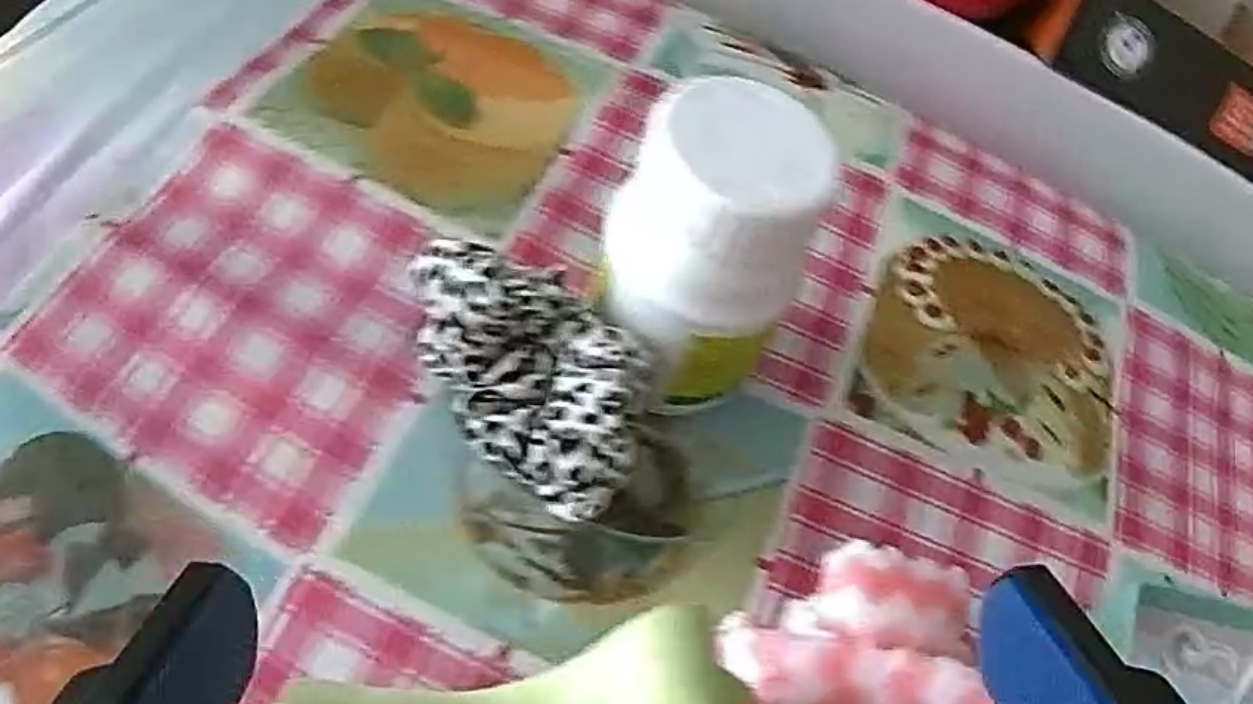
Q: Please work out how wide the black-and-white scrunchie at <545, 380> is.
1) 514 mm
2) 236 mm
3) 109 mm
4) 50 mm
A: 4
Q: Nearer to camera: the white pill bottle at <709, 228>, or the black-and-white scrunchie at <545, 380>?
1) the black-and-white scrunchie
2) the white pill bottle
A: 2
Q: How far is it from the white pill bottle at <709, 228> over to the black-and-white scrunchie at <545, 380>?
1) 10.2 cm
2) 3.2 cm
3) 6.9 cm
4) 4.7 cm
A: 3
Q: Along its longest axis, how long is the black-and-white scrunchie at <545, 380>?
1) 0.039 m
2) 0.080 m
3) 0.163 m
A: 2
